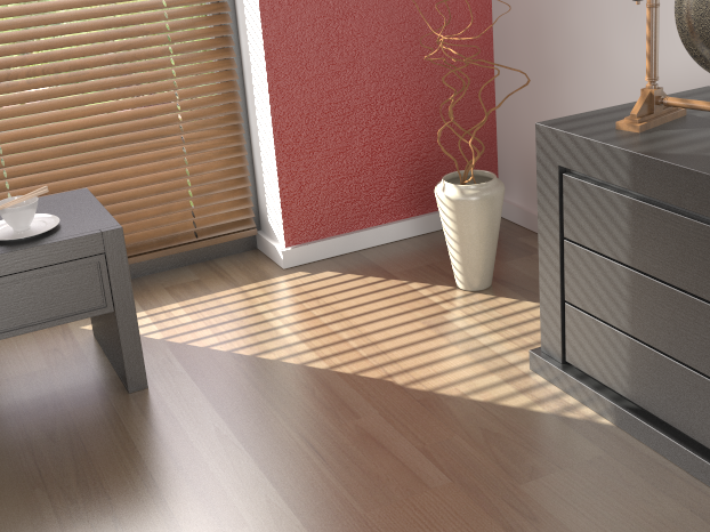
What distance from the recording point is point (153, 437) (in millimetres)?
2287

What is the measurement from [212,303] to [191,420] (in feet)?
2.22

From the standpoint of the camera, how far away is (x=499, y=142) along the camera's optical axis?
11.2ft

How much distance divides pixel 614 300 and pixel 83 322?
1.54m

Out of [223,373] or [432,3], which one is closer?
[223,373]

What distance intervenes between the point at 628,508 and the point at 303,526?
61 cm

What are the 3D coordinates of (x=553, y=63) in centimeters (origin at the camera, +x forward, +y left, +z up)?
(303, -60, 61)

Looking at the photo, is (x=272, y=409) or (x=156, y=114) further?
(x=156, y=114)

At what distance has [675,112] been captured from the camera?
2147 mm

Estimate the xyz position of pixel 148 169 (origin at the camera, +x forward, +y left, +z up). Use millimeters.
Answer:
(3088, 634, 297)

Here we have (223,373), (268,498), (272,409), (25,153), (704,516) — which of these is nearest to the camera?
(704,516)

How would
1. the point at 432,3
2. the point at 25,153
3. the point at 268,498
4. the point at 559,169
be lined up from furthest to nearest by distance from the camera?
the point at 432,3, the point at 25,153, the point at 559,169, the point at 268,498

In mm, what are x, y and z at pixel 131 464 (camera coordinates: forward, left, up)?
(2193, 480, -425)

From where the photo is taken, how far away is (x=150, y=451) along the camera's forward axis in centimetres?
224

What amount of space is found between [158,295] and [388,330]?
2.54ft

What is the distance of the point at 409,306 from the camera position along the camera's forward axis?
9.33ft

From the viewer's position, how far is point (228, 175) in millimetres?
3210

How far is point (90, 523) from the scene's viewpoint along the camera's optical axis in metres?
2.00

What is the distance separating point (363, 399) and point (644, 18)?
48.6 inches

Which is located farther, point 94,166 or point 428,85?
point 428,85

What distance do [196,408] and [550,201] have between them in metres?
0.95

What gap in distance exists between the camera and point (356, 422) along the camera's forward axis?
2.28 meters

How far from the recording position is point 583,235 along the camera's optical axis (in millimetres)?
2162
